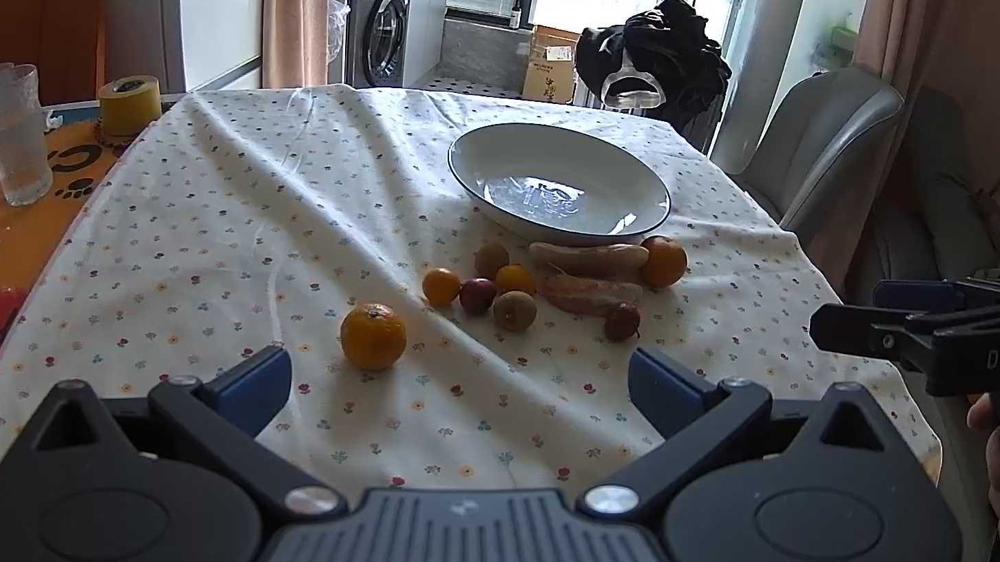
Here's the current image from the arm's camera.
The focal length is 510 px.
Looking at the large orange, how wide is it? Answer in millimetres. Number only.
40
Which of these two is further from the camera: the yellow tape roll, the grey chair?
grey chair
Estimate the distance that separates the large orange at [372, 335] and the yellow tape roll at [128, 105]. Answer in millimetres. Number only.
449
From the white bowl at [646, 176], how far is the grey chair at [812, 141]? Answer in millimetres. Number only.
967
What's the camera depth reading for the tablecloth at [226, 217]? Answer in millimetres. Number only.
401
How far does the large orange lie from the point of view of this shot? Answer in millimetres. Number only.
286
